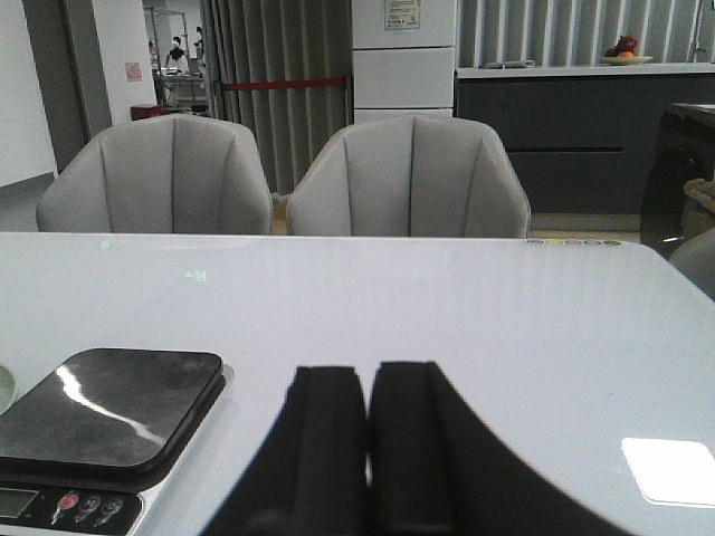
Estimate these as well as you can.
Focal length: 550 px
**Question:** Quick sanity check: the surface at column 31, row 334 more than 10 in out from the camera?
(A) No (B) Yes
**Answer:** B

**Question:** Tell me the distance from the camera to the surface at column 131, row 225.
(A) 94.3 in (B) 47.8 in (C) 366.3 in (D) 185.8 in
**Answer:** B

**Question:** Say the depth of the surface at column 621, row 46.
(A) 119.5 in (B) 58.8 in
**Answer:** A

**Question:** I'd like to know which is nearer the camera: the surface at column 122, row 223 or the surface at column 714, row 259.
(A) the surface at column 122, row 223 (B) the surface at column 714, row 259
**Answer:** B

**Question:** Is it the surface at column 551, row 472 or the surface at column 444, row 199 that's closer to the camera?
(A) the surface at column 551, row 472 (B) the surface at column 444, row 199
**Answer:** A

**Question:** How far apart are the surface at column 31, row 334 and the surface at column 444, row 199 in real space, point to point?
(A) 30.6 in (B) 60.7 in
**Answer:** A

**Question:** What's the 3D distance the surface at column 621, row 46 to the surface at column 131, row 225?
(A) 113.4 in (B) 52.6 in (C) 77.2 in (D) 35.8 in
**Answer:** A

